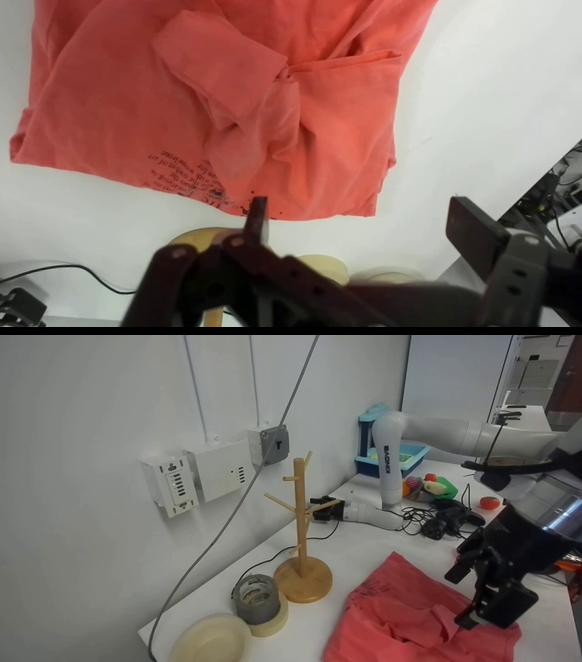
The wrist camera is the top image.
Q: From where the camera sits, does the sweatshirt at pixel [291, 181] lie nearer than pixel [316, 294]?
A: No
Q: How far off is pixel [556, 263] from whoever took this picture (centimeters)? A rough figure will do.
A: Approx. 11 cm
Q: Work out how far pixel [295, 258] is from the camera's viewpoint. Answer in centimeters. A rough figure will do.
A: Approx. 10 cm
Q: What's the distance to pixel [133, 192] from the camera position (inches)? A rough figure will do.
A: Approx. 15 in
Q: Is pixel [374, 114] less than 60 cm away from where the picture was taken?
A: Yes
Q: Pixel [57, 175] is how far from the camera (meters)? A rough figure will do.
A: Approx. 0.37 m
